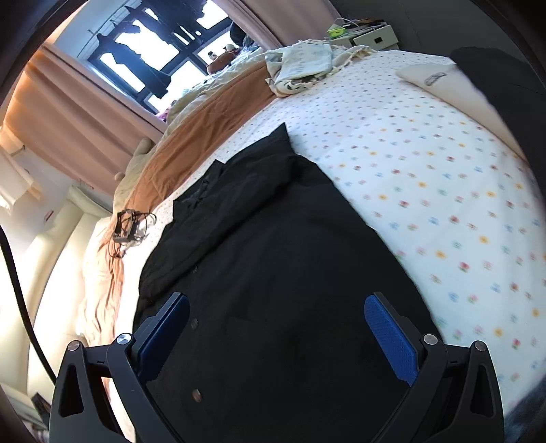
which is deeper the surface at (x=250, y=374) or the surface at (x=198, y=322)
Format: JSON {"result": "surface at (x=198, y=322)"}
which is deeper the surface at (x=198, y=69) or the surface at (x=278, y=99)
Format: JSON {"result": "surface at (x=198, y=69)"}
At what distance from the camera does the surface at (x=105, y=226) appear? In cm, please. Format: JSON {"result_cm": 117.0}
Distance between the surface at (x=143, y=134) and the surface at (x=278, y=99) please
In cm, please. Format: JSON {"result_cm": 120.4}
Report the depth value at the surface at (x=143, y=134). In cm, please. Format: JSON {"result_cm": 118.9}
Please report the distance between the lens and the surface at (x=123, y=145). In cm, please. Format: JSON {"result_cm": 117.8}
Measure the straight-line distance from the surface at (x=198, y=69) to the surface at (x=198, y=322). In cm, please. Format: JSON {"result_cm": 245.9}
